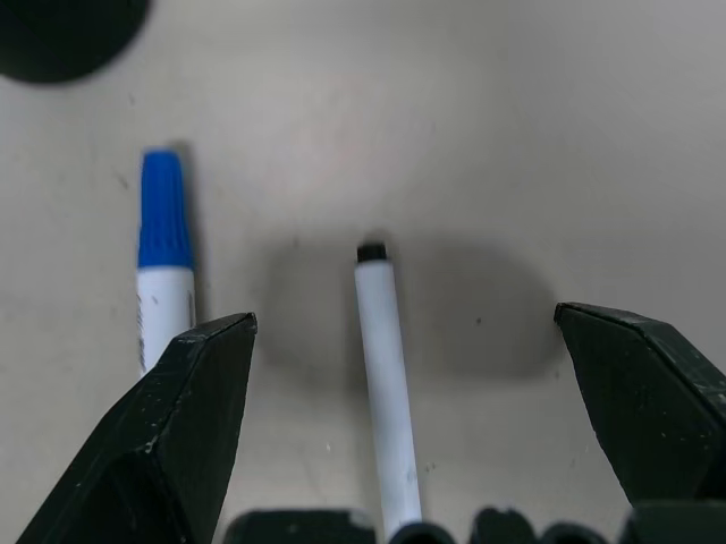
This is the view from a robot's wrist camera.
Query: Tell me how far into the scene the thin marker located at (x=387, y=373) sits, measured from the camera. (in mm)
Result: 102 mm.
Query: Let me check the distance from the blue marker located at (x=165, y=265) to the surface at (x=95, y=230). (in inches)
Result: 1.2 in.
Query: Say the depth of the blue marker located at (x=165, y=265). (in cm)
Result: 10.7 cm.
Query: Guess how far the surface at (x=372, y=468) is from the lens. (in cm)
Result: 10.6 cm.
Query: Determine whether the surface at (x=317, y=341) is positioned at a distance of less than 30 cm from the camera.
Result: Yes.
